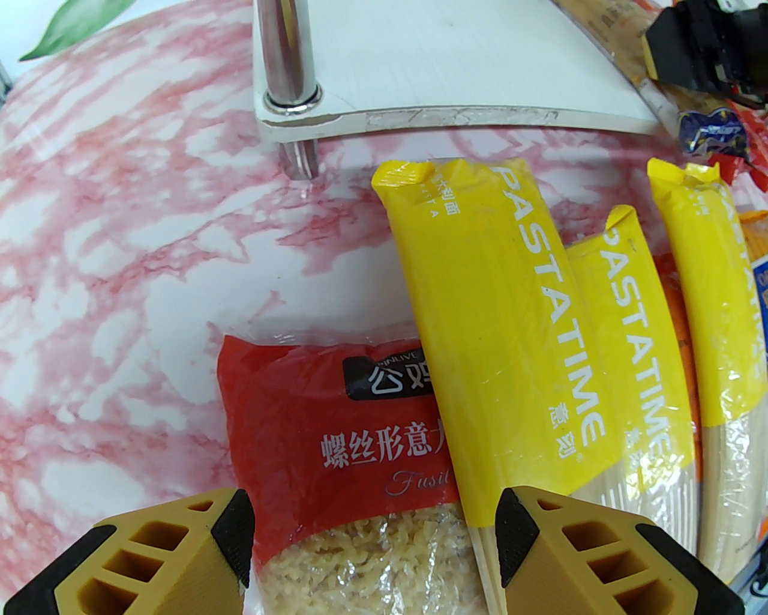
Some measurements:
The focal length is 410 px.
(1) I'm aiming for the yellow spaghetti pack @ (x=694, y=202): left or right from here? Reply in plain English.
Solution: To line up with the yellow spaghetti pack @ (x=694, y=202), the gripper must shift right.
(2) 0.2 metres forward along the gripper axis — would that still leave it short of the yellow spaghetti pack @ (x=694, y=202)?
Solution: no
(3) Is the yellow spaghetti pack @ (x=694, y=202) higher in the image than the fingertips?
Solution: Yes.
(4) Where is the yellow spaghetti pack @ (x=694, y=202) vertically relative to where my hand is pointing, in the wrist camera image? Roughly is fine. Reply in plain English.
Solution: Seen from the wrist camera, the yellow spaghetti pack @ (x=694, y=202) sits off the gripper axis vertically, at 0.06 metres up.
